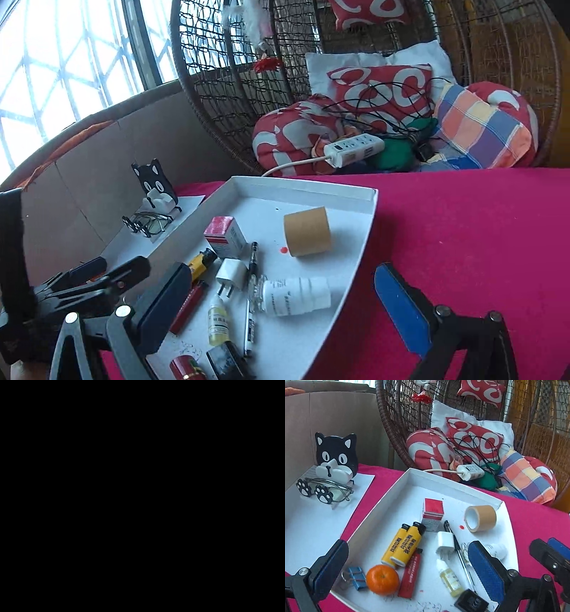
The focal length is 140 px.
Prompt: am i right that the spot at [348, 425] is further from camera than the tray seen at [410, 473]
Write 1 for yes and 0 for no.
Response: 1

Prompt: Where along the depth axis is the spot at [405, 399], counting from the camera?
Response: 20.7 inches

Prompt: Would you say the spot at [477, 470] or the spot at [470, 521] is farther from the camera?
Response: the spot at [477, 470]

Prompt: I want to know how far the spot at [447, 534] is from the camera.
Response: 8.8 inches

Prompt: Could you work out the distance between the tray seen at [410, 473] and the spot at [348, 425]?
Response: 15.0 inches

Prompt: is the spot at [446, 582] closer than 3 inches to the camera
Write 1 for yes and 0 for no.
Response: 0

